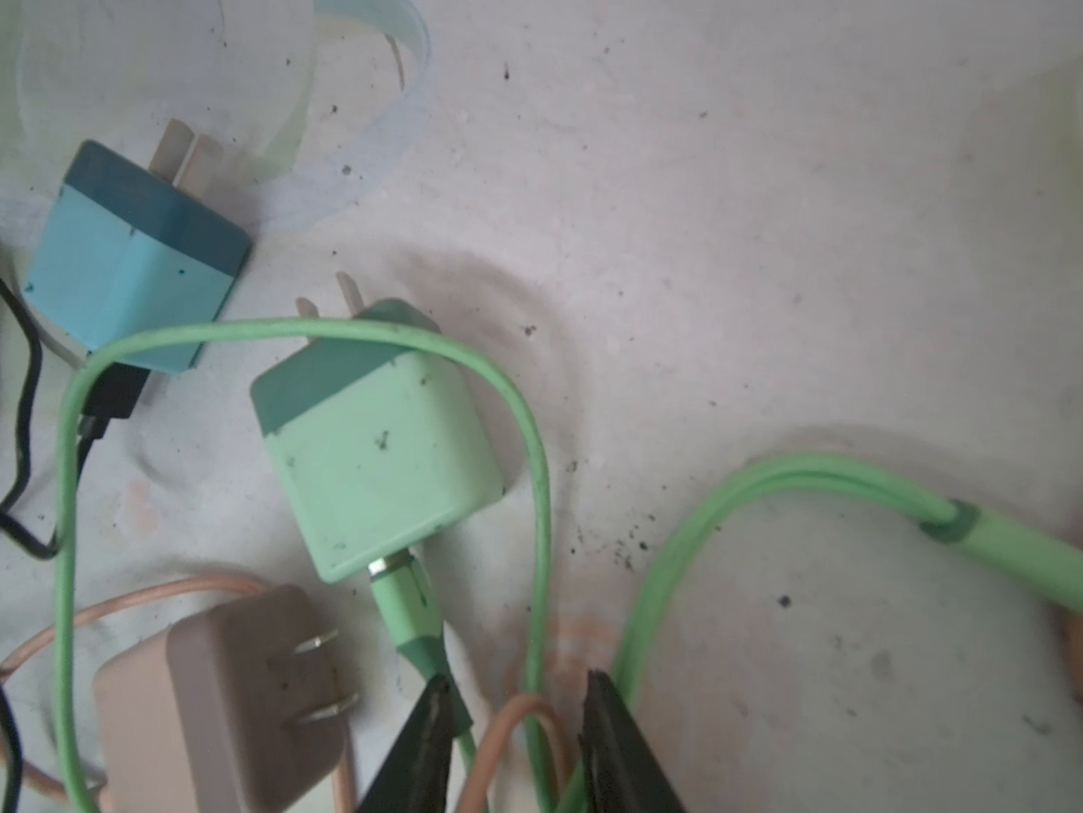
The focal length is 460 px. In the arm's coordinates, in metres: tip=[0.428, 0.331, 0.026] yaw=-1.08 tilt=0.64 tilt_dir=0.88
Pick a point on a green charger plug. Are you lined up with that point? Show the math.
Green charger plug: pixel (373, 433)
Going straight down, the gripper lands at: (513, 701)
Error right in the picture ≈ -0.026 m
Error up in the picture ≈ 0.050 m
Picture right, in the arm's axes = (cos(yaw), sin(yaw)) = (cos(-1.08), sin(-1.08)) = (0.471, -0.882)
Picture up, in the arm's axes = (-sin(yaw), cos(yaw)) = (0.882, 0.471)
Move = error right × picture right + error up × picture up = -0.026 × (0.471, -0.882) + 0.050 × (0.882, 0.471) = (0.032, 0.046) m
Goal = tip + move = (0.428, 0.331) + (0.032, 0.046) = (0.460, 0.377) m
Distance to move = √(0.032² + 0.046²) = 0.056 m
Lined up (within 0.02 m)? 0.056 ≥ 0.02, so no
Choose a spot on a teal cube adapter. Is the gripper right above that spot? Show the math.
Teal cube adapter: pixel (140, 259)
Going straight down, the gripper lands at: (513, 701)
Error right in the picture ≈ -0.094 m
Error up in the picture ≈ 0.094 m
Picture right, in the arm's axes = (cos(yaw), sin(yaw)) = (cos(-1.08), sin(-1.08)) = (0.471, -0.882)
Picture up, in the arm's axes = (-sin(yaw), cos(yaw)) = (0.882, 0.471)
Move = error right × picture right + error up × picture up = -0.094 × (0.471, -0.882) + 0.094 × (0.882, 0.471) = (0.039, 0.127) m
Goal = tip + move = (0.428, 0.331) + (0.039, 0.127) = (0.467, 0.458) m
Distance to move = √(0.039² + 0.127²) = 0.133 m
Lined up (within 0.02 m)? 0.133 ≥ 0.02, so no
